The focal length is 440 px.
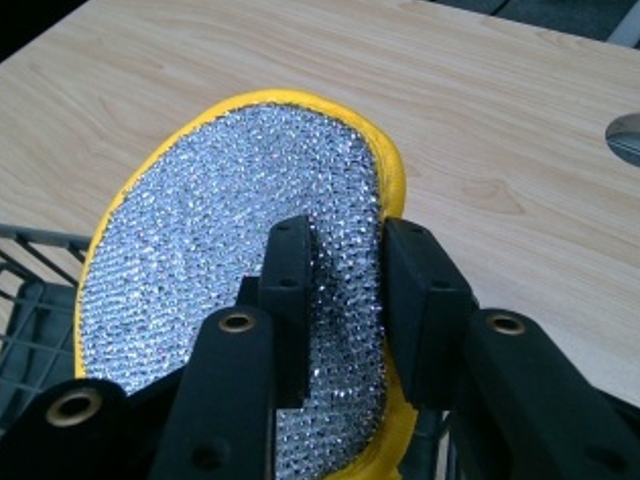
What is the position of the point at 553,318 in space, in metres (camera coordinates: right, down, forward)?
(0.121, 0.041, 0.231)

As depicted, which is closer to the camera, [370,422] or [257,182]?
[370,422]

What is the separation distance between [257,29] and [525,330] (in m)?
0.406

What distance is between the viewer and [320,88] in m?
0.350

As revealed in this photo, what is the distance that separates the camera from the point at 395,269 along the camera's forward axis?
0.090m

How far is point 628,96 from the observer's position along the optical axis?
303mm

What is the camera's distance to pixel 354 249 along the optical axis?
0.318ft

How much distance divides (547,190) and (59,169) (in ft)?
1.166

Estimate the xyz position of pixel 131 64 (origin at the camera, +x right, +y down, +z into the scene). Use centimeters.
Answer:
(-17.7, -16.5, 40.8)

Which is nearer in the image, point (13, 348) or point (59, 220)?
point (13, 348)

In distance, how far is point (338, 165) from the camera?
10.8 cm

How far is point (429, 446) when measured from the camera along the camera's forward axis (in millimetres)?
177

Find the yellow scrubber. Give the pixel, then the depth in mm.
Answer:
(236, 249), 109 mm

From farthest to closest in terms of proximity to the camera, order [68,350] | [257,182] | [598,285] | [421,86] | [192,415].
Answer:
1. [421,86]
2. [598,285]
3. [68,350]
4. [257,182]
5. [192,415]

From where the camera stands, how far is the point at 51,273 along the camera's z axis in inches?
11.54

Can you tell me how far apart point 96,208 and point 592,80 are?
368 millimetres

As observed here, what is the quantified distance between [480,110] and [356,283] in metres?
0.264

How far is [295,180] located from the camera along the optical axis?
11.2 centimetres
